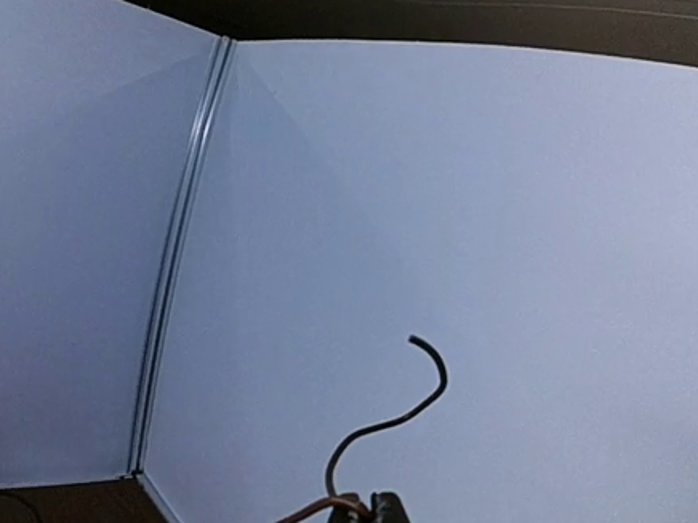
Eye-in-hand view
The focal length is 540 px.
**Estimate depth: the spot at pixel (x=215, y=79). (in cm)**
98.6 cm

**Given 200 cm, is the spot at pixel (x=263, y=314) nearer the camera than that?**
yes

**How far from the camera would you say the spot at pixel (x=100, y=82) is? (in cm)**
83.9 cm

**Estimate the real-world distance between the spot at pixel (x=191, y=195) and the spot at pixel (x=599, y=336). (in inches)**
31.1 in

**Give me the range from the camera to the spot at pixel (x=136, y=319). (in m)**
1.032 m

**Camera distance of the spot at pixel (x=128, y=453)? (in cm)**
110.1 cm

